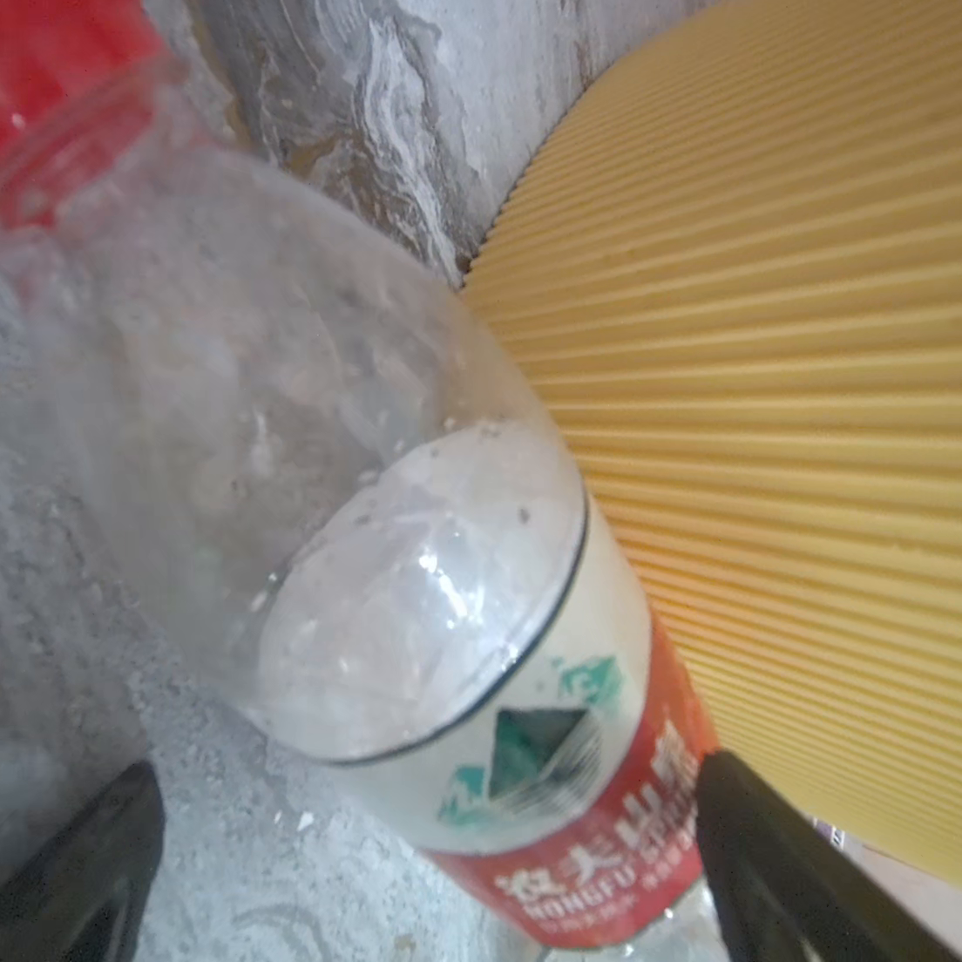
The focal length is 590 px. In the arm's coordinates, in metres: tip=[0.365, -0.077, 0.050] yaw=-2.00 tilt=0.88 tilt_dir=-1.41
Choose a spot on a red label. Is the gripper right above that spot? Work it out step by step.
Red label: at (582, 887)
Where the gripper would land: (424, 794)
Error right in the image ≈ 0.007 m
Error up in the image ≈ -0.007 m
Image right, in the arm's axes = (cos(yaw), sin(yaw)) = (cos(-2.00), sin(-2.00)) = (-0.416, -0.909)
Image up, in the arm's axes = (-sin(yaw), cos(yaw)) = (0.909, -0.416)
Move = error right · image right + error up · image up = 0.007 · (-0.416, -0.909) + (-0.007) · (0.909, -0.416) = (-0.009, -0.003) m
New position = tip + move = (0.365, -0.077) + (-0.009, -0.003) = (0.356, -0.080) m
Distance to move = √((-0.009)² + (-0.003)²) = 0.009 m
Lined up (within 0.02 m)? 0.009 < 0.02, so yes
